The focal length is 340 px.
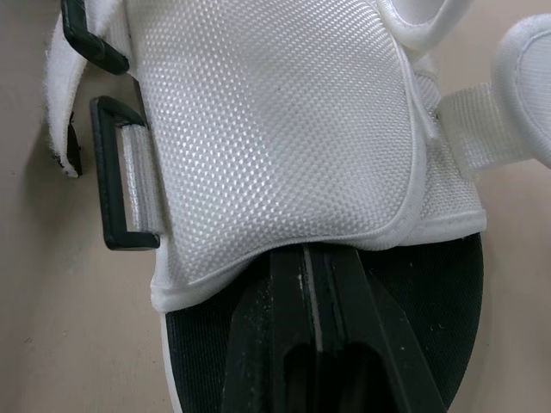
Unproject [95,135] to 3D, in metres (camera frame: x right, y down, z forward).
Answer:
(-0.040, -0.016, 0.074)

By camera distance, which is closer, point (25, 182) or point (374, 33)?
point (374, 33)

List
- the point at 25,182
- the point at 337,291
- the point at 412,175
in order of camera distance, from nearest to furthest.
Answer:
the point at 337,291 → the point at 412,175 → the point at 25,182

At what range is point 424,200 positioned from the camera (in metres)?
0.10

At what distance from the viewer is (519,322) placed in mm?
115

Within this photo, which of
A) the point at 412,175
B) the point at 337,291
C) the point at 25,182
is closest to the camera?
the point at 337,291

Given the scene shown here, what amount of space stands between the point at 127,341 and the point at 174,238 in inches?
1.70

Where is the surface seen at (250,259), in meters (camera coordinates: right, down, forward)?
(-0.005, 0.011, 0.070)

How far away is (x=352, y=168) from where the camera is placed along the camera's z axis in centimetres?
7.9

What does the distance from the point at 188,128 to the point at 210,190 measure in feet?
0.05

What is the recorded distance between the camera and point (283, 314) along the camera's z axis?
58 mm

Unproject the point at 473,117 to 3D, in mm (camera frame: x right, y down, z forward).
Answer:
(61, -27, 102)

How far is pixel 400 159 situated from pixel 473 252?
0.05m

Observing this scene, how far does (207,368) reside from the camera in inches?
3.50

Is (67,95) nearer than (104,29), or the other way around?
(104,29)

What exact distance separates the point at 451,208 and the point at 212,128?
0.253 feet

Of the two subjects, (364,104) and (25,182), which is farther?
(25,182)

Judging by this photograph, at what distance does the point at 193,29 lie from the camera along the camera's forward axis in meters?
0.08

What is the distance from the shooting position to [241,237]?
7.0cm

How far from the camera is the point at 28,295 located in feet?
0.34

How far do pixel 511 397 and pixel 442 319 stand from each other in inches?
1.34

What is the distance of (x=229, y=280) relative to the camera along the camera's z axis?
0.07 m
